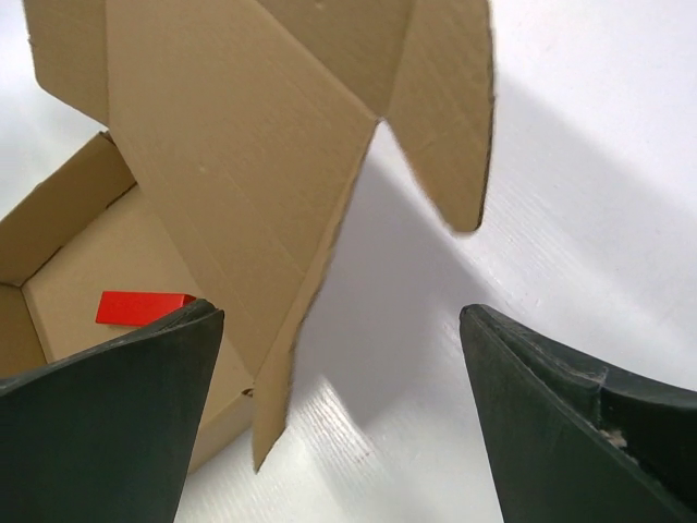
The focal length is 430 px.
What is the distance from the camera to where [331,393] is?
0.977 ft

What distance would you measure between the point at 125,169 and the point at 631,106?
16.14 inches

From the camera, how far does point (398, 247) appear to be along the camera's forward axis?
1.024 feet

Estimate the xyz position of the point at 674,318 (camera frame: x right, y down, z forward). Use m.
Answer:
(0.194, 0.036, 0.250)

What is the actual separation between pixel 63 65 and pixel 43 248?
0.175 m

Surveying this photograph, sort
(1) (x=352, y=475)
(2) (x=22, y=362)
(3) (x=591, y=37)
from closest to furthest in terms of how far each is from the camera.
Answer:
(1) (x=352, y=475) → (3) (x=591, y=37) → (2) (x=22, y=362)

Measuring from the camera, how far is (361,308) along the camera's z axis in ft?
1.010

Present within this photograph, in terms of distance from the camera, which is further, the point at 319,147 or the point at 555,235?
the point at 555,235

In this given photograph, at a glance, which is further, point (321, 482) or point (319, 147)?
point (321, 482)

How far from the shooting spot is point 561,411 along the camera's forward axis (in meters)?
0.080

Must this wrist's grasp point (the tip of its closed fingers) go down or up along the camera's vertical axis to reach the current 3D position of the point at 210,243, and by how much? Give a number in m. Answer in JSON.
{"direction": "up", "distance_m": 0.027}

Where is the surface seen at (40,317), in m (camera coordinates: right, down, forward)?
(-0.286, 0.056, 0.396)

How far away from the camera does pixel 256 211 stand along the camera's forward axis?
19.3cm

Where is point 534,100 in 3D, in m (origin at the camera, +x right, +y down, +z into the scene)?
(0.138, -0.116, 0.312)

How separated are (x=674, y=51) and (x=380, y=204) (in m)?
0.226

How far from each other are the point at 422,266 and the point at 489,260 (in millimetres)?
46

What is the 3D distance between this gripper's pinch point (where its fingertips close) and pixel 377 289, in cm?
16.1

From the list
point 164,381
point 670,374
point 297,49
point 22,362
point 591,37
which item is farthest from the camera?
point 22,362

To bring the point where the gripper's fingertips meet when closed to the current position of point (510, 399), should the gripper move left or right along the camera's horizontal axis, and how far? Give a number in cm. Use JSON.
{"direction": "right", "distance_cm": 4.3}

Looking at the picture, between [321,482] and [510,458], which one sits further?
[321,482]

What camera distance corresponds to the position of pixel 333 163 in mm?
146

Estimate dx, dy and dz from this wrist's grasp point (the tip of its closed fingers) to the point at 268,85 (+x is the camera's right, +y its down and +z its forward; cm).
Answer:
(-2.7, -8.5, 1.5)

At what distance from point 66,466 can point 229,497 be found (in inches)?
10.66

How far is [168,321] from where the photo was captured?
0.117 m

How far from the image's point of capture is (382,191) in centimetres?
32.8

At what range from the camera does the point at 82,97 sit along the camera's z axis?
32.7 centimetres

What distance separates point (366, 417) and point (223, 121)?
20.5 cm
